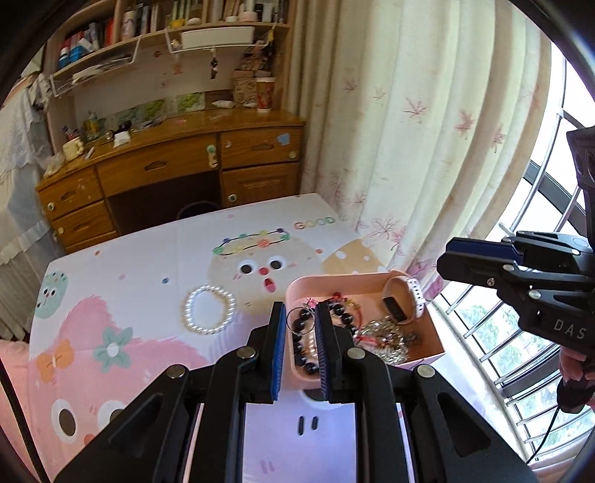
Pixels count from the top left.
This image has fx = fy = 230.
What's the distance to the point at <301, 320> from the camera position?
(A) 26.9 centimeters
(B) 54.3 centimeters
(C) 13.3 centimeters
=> A
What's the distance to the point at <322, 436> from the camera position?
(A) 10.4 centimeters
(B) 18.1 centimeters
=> B
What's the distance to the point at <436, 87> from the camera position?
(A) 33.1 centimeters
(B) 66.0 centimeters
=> A
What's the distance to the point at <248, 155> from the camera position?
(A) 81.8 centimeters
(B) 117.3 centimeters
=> A
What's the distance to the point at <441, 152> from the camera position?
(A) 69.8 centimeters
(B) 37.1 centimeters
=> B
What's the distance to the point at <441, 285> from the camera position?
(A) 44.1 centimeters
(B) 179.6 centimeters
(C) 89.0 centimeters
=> A
